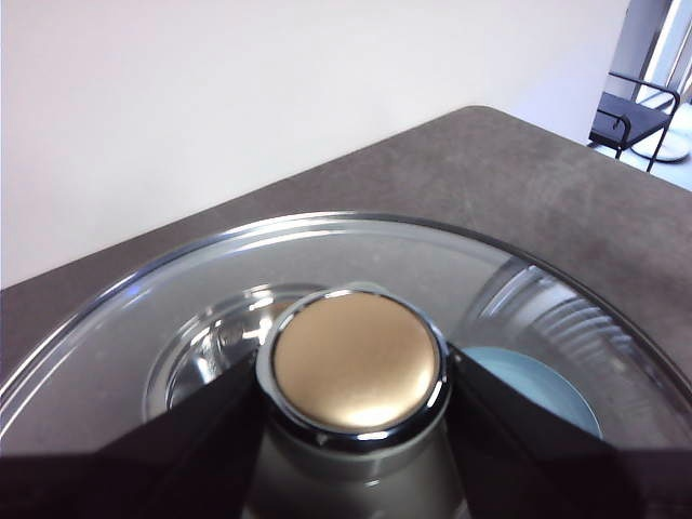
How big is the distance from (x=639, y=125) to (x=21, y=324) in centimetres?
208.1

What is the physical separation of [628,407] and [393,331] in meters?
0.145

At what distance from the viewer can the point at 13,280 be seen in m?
0.748

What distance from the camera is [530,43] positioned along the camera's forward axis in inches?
47.89

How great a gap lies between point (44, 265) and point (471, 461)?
833mm

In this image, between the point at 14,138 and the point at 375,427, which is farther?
the point at 14,138

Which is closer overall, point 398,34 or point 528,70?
point 398,34

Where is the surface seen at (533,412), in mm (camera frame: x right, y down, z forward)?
(34, 29, 92)

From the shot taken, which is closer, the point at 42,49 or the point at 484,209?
the point at 42,49

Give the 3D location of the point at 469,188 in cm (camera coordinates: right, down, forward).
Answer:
(21.4, -13.2, 91.0)

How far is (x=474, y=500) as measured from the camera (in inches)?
4.02

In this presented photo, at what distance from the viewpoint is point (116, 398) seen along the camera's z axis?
210 millimetres

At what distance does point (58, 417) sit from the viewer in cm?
20.1

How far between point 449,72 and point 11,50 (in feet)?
2.666

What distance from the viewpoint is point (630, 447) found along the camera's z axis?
19.1cm

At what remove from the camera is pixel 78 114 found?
2.241ft

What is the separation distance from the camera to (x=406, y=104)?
105.8cm

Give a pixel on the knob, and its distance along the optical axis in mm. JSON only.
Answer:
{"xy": [355, 362], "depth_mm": 98}
